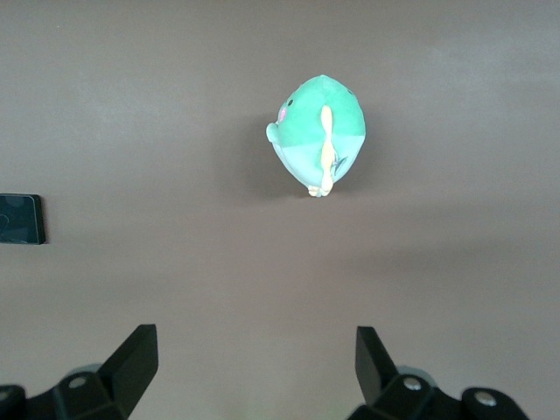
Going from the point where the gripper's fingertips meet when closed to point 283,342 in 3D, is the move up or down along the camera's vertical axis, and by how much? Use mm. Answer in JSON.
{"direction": "down", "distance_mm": 179}

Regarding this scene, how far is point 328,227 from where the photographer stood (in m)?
0.572

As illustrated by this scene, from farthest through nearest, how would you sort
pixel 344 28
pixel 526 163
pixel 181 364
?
pixel 181 364
pixel 526 163
pixel 344 28

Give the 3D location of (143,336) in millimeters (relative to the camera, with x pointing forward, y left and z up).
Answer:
(138, 57, -51)

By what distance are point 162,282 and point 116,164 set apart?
21.5 cm

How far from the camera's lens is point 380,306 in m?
0.599

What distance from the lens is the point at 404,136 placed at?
0.543 meters

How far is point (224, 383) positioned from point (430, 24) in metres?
0.704

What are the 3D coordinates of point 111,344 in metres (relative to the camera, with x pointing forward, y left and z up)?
(0.617, 0.314, -0.244)

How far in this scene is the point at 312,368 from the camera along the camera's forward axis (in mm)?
623

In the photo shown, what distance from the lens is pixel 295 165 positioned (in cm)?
41.0

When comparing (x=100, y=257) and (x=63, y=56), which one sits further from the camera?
(x=100, y=257)

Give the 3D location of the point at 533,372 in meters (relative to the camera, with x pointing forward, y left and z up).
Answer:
(0.621, -0.465, -0.298)

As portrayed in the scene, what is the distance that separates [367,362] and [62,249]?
0.612 meters

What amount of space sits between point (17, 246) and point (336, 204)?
0.555 meters

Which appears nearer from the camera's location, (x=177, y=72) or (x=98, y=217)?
(x=177, y=72)

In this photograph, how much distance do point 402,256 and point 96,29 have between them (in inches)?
24.11

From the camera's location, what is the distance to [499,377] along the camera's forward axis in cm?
62.4

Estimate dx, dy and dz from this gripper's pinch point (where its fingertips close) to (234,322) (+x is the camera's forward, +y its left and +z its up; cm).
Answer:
(44.3, 7.6, -14.0)

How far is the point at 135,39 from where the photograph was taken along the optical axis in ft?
1.698

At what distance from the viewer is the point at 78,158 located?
21.74 inches

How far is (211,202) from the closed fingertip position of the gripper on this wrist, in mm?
422

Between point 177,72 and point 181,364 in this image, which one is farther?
point 181,364

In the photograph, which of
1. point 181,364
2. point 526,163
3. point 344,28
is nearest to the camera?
point 344,28

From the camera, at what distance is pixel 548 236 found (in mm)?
573

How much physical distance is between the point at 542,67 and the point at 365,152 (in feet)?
0.988

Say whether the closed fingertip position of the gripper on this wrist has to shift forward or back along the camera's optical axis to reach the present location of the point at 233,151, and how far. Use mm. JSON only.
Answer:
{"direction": "forward", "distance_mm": 385}
